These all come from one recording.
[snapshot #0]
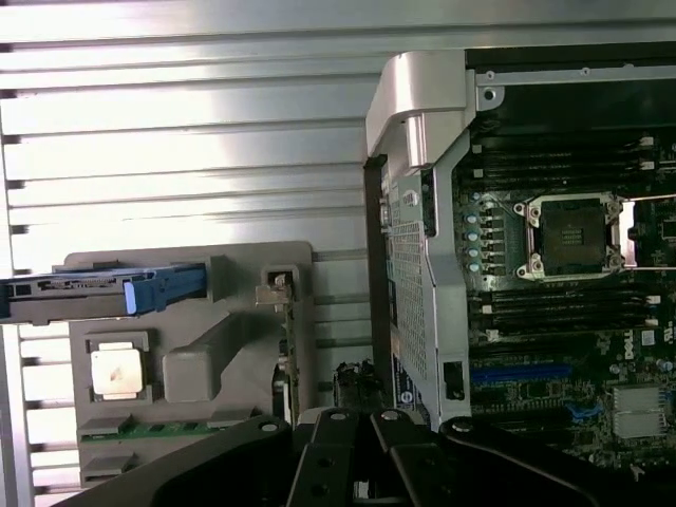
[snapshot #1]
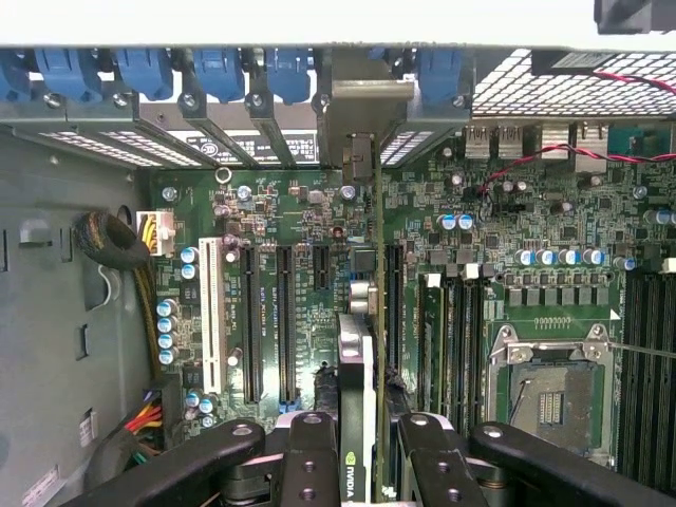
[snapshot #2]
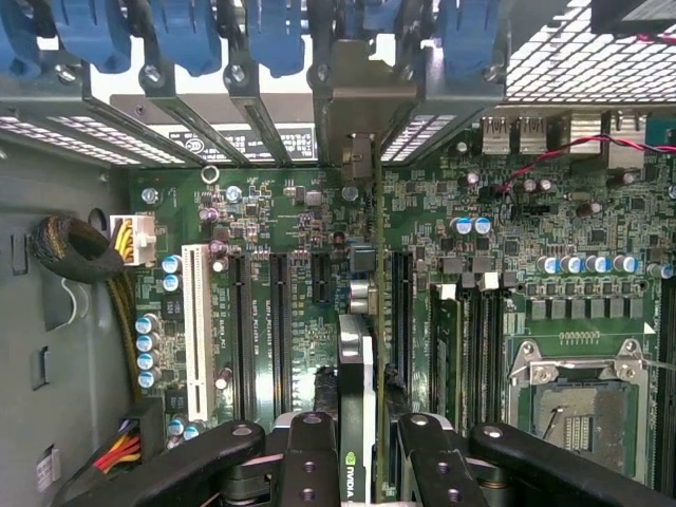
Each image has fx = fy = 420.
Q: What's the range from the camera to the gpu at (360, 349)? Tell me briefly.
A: Approximately 5.3 inches.
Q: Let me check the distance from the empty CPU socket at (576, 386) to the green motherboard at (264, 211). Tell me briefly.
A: Close to 7.4 inches.
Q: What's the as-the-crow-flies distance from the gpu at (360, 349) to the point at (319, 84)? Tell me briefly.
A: Somewhere around 3.2 inches.
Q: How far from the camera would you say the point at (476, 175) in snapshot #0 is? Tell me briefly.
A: Roughly 13.5 inches.
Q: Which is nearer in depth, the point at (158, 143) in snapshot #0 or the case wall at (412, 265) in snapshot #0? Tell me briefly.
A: Going with the case wall at (412, 265) in snapshot #0.
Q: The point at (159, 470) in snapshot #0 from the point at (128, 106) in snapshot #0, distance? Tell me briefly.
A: roughly 14.6 inches
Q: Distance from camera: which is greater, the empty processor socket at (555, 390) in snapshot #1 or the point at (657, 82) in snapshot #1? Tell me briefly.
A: My answer is the empty processor socket at (555, 390) in snapshot #1.
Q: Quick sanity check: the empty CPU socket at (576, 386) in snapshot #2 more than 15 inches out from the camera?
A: No.
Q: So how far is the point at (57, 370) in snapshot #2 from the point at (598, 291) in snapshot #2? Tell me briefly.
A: It comes to 10.0 inches.
